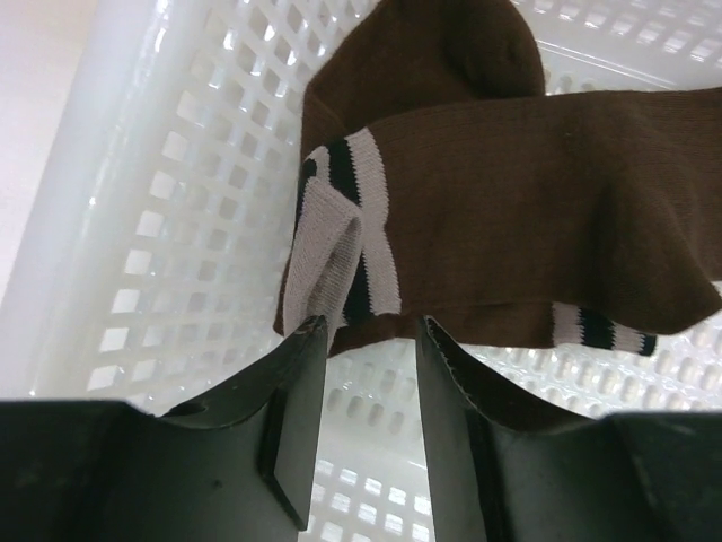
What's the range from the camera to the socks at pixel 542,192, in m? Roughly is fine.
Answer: Around 0.17 metres.
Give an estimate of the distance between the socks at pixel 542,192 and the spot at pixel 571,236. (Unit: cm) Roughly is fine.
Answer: Close to 2 centimetres.
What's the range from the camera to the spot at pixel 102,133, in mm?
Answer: Approximately 94 millimetres.
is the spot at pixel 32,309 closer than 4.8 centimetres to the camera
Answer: No.
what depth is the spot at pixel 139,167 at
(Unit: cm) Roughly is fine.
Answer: Somewhere near 10 centimetres.
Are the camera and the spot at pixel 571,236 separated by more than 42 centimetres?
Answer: No.
